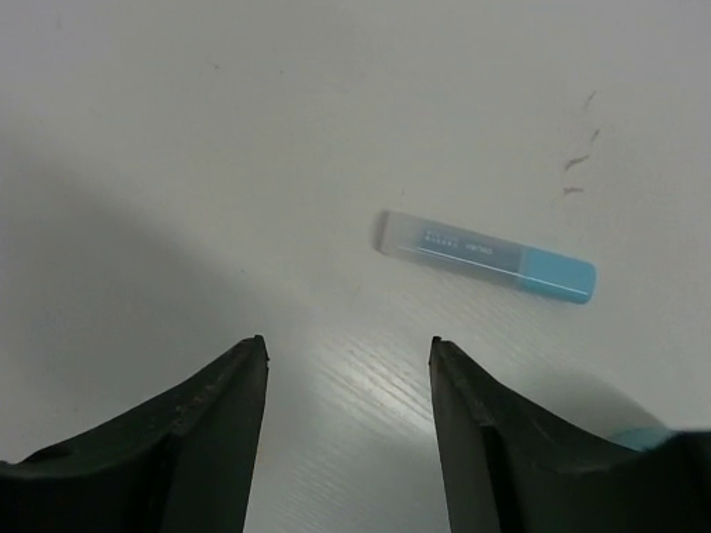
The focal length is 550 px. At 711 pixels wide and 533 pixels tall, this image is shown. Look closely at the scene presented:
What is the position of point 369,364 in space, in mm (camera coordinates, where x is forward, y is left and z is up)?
(280, -7, -51)

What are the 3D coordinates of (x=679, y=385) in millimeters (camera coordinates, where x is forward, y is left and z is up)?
(310, -189, -70)

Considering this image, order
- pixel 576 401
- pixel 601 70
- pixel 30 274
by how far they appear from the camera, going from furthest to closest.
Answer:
pixel 601 70 → pixel 576 401 → pixel 30 274

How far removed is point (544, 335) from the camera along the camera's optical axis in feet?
0.979

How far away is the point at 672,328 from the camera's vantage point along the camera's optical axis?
31.3 centimetres

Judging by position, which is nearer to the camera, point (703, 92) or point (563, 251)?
point (563, 251)

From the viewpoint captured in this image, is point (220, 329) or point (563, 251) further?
point (563, 251)

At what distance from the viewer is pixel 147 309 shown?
265 millimetres

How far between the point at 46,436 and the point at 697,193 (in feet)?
1.242

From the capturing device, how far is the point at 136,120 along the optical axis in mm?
274

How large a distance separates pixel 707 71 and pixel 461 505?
13.77 inches

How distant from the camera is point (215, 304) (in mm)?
271

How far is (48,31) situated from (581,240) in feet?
0.978

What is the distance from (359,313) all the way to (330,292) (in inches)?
0.73

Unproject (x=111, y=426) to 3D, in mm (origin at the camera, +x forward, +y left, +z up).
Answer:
(89, 40, -26)

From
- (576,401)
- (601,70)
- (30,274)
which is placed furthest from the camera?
(601,70)

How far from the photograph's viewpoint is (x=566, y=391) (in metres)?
0.297

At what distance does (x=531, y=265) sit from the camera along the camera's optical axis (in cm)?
28.6

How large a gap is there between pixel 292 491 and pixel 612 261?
217 millimetres

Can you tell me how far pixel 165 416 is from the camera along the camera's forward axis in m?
0.092

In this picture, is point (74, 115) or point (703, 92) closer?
point (74, 115)

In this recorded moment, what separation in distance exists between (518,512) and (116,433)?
6.0cm

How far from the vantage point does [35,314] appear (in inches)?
10.08
